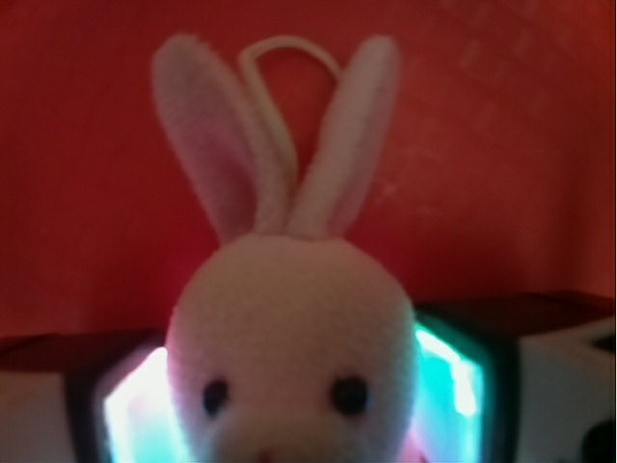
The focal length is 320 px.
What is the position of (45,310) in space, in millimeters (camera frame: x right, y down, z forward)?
(-62, 18, 75)

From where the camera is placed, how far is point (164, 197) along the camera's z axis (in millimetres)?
70

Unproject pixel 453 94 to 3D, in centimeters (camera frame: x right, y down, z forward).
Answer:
(3.4, -3.1, 6.6)

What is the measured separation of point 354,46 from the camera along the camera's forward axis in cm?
6.4

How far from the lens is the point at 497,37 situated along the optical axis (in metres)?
0.06

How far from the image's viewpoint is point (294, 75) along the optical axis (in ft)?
0.21

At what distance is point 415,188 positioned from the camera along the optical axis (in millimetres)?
69

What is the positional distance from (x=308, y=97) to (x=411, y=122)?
0.90 inches

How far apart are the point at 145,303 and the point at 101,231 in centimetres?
2.0

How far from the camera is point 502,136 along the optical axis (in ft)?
0.22

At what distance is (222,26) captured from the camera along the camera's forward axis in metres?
0.07

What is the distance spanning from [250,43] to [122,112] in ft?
0.10

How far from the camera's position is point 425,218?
0.07 meters

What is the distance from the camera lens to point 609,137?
0.06 meters

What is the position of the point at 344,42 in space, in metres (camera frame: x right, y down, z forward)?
(0.011, -0.040, 0.064)
